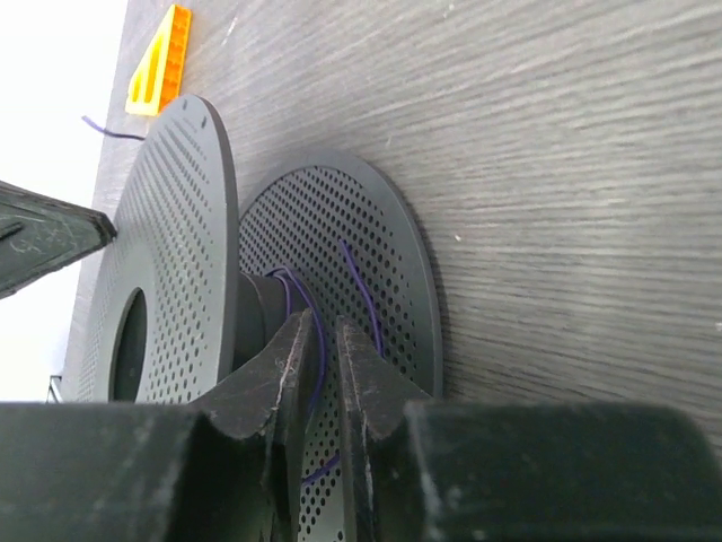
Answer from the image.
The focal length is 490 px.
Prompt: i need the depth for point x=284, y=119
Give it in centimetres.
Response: 24.8 centimetres

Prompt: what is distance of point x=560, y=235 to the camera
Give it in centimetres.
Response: 12.5 centimetres

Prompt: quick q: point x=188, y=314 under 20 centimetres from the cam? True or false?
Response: True

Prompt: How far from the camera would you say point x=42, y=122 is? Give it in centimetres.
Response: 67.5 centimetres

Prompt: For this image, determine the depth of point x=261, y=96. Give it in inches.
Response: 10.8 inches

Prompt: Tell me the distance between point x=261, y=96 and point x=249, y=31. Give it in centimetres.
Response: 6.1 centimetres

